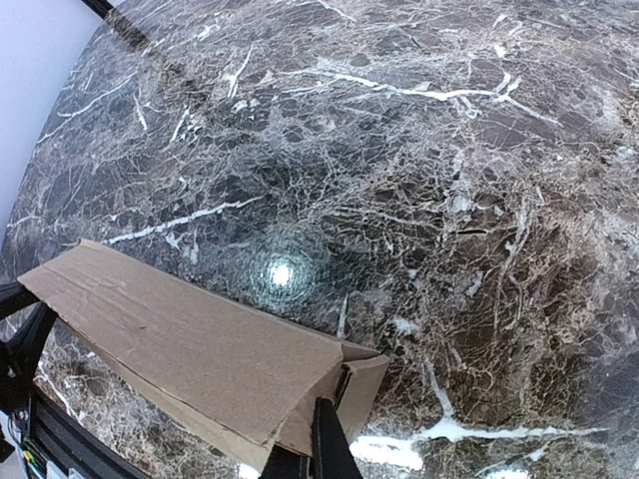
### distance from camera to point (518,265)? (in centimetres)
17.1

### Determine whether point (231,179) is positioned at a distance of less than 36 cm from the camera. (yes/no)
Yes

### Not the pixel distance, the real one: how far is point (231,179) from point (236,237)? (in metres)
0.049

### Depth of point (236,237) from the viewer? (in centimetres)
24.4

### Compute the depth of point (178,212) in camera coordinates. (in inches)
10.8

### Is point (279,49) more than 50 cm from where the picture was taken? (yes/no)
No

